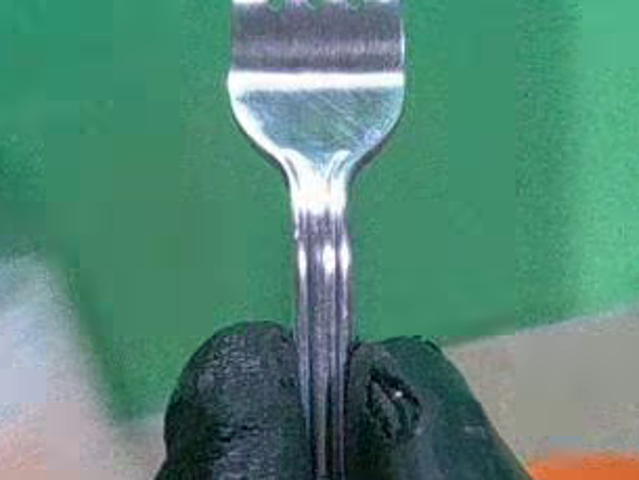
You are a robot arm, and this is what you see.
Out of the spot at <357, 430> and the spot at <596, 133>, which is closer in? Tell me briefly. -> the spot at <357, 430>
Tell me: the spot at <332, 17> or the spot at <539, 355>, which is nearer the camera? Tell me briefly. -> It looks like the spot at <332, 17> is nearer.
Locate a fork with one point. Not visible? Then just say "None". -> <315, 70>
